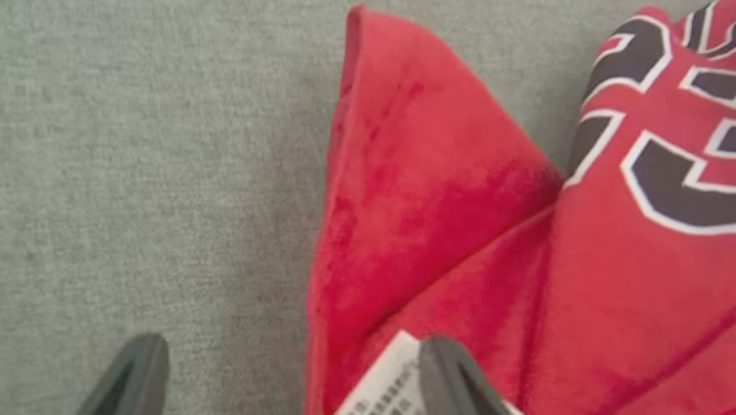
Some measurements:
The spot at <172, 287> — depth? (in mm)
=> ~137 mm
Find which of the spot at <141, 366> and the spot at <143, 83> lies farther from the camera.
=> the spot at <143, 83>
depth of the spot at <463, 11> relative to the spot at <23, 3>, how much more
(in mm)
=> ~72 mm
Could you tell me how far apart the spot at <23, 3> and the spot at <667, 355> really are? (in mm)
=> ~171 mm
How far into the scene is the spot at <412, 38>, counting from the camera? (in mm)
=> ~158 mm
